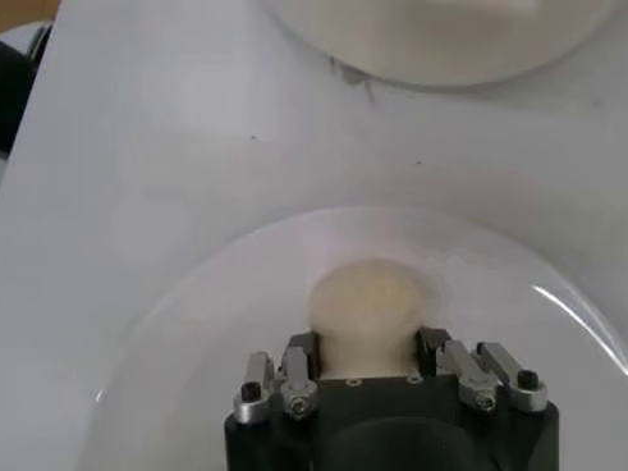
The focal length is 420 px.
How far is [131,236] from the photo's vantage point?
0.273 metres

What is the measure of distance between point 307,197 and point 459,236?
0.098m

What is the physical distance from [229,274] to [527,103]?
9.05 inches

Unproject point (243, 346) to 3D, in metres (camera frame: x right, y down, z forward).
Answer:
(-0.040, 0.064, 0.248)

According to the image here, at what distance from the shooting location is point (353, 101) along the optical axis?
0.944 ft

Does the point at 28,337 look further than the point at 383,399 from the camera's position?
Yes

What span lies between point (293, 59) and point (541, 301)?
22.7 centimetres

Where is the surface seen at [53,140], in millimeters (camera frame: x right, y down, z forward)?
(-169, -62, 288)

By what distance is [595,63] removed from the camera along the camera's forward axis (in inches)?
11.23

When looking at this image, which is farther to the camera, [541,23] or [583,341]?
[541,23]

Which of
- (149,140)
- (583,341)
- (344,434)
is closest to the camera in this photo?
(344,434)

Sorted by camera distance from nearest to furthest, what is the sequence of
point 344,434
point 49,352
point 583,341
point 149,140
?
point 344,434 → point 583,341 → point 49,352 → point 149,140

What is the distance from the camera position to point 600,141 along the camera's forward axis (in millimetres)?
273

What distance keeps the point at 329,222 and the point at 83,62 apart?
0.673 ft

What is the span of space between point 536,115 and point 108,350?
0.315m

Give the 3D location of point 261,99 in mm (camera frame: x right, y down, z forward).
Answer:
(-35, -92, 290)

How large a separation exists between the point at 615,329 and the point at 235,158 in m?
0.264

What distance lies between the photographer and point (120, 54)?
300mm

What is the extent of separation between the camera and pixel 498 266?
0.242 metres

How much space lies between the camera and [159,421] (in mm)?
241

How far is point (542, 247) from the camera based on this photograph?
0.260m

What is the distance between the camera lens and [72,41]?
0.993ft

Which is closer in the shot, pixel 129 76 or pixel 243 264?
pixel 243 264
